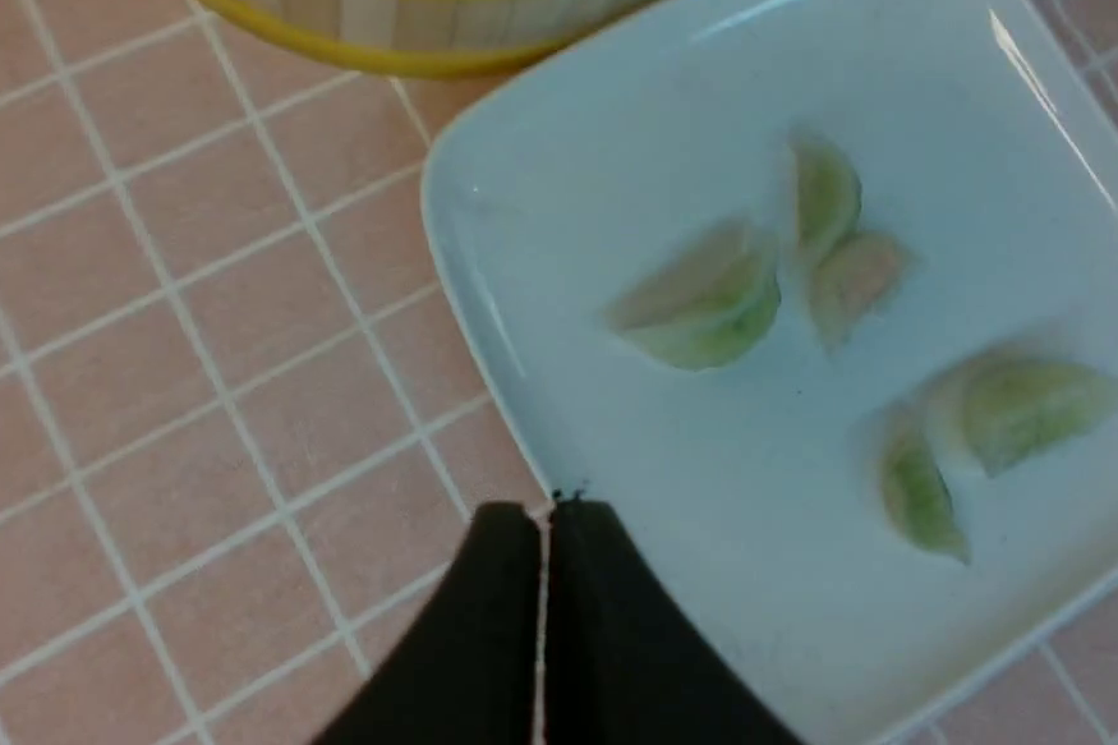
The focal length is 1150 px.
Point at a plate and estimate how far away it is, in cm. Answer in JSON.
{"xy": [870, 40], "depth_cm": 41.8}
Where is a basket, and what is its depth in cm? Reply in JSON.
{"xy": [394, 8], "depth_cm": 34.6}
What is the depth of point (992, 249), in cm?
40.8
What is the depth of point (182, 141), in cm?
37.4
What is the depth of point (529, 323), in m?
0.371
